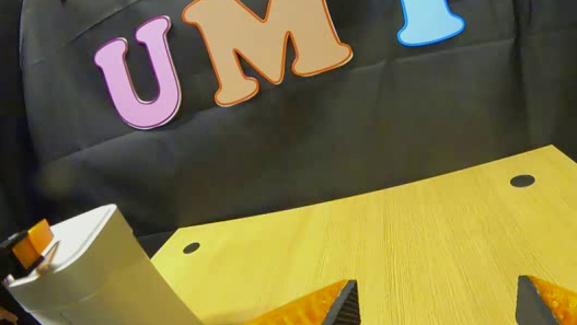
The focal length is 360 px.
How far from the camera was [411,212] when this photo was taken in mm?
702

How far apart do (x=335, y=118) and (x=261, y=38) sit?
0.285 m

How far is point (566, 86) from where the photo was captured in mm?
675

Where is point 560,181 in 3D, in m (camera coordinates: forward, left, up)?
(0.585, -0.549, -0.046)

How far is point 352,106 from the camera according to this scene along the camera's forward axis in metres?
0.828

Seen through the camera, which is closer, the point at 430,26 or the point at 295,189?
the point at 430,26

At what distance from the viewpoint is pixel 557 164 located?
0.644 metres

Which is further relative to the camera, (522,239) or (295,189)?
(295,189)

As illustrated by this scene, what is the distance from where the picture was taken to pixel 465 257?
50.2 centimetres

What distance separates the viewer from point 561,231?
1.466ft

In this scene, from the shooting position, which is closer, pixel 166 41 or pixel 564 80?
pixel 564 80

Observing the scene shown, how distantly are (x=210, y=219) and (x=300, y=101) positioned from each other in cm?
47.1

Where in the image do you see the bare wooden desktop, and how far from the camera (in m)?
(448,257), 0.519 m

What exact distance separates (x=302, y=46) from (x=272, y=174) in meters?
0.368

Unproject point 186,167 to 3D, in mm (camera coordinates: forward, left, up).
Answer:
(986, 291, -16)

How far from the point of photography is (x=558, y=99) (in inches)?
27.26

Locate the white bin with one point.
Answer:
[97,280]

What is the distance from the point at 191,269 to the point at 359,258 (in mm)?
409

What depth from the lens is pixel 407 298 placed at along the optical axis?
470 millimetres
